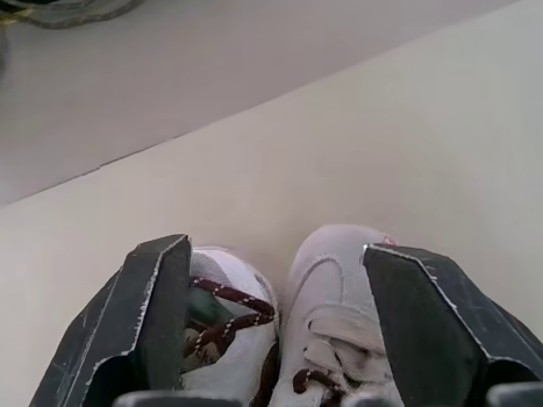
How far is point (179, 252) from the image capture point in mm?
95

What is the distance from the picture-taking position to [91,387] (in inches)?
2.28

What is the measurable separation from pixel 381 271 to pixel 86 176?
0.766 feet

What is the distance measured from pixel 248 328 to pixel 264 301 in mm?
15

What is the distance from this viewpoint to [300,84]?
1.028 ft

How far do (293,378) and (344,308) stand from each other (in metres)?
0.036

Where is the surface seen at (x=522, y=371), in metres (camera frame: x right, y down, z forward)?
(0.035, 0.023, 0.064)

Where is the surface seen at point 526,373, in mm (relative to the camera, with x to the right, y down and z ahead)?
(35, 24, 64)

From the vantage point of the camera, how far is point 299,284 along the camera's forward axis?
0.692 feet

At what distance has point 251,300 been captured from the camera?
19.6cm

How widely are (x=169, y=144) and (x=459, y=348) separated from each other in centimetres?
25.1

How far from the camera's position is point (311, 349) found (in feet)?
0.613

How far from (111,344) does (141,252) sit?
23 millimetres

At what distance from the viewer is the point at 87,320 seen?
67mm

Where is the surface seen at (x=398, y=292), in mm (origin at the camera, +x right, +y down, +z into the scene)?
(24, 17, 89)

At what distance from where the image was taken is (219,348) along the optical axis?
0.186 metres

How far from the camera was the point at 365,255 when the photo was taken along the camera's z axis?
109 mm
